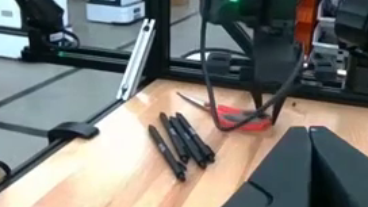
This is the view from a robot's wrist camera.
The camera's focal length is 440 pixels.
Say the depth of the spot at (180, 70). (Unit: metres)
0.805

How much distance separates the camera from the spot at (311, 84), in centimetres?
72.0

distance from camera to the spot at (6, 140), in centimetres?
236.6

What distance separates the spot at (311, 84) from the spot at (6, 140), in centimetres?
197.7

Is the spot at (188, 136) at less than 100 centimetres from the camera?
Yep

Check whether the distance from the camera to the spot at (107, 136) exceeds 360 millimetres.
Yep

